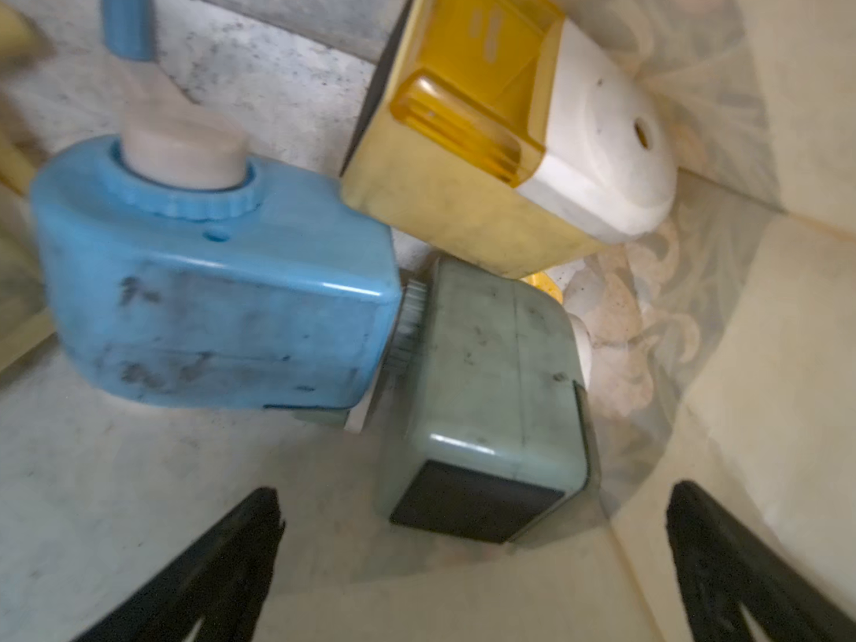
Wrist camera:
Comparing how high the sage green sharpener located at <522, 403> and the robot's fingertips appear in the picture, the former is higher.
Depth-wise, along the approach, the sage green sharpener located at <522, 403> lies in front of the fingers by 4 centimetres.
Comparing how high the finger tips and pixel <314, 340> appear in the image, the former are lower.
